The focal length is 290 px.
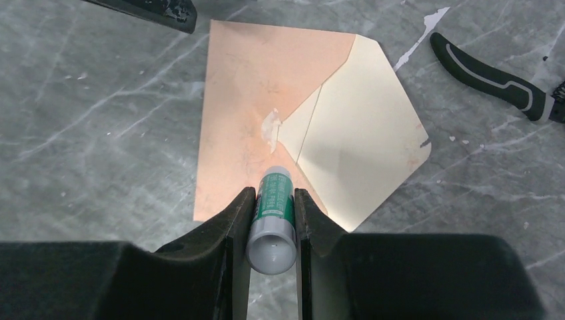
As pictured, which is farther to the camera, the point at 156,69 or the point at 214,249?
the point at 156,69

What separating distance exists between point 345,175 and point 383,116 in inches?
2.16

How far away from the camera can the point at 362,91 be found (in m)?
0.225

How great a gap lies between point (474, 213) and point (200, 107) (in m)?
0.238

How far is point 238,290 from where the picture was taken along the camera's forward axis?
0.310 ft

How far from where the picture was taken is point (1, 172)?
0.814 feet

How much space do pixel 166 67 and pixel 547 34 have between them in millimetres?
294

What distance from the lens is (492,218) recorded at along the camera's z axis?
23.2cm

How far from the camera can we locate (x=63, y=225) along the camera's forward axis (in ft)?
0.823

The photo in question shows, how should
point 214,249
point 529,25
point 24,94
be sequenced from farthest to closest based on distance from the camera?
point 24,94 > point 529,25 > point 214,249

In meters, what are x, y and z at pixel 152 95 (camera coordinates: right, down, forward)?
(-0.110, -0.052, 0.235)

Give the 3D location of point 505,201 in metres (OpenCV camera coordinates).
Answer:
(0.175, 0.034, 0.230)

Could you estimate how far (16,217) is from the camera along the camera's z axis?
25.2cm

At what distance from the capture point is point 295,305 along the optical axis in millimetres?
248

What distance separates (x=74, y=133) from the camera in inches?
9.50

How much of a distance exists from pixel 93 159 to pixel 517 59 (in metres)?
0.349

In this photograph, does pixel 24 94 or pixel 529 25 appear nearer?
pixel 529 25
